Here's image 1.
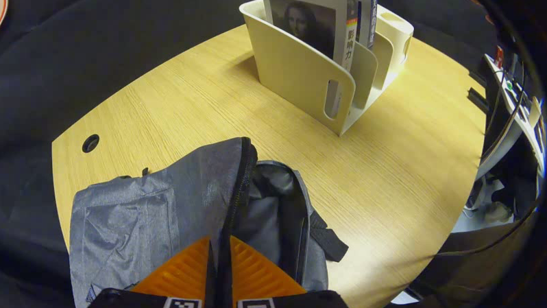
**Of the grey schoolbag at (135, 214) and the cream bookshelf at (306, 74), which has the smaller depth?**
The grey schoolbag.

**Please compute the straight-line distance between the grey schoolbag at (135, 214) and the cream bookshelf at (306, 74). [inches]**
Around 14.0 inches.

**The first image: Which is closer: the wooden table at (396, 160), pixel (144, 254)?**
Pixel (144, 254).

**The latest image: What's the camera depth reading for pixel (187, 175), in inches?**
Around 11.5 inches.

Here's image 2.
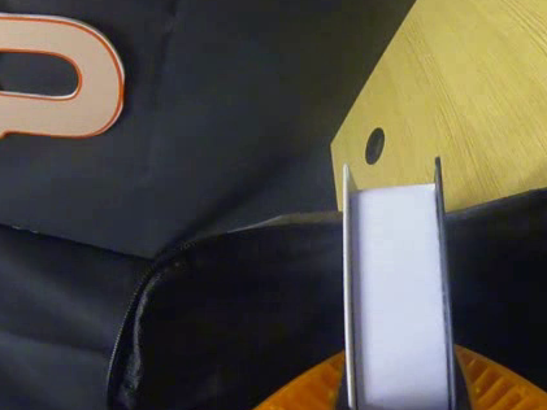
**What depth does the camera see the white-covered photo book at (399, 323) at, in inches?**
Around 5.4 inches.

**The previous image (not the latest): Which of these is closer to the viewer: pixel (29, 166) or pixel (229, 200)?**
Pixel (229, 200).

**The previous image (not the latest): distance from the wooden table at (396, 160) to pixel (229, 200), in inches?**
Around 12.4 inches.

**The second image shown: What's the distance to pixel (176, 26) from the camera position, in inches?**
Around 20.1 inches.

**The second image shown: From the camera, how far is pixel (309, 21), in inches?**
Around 20.6 inches.

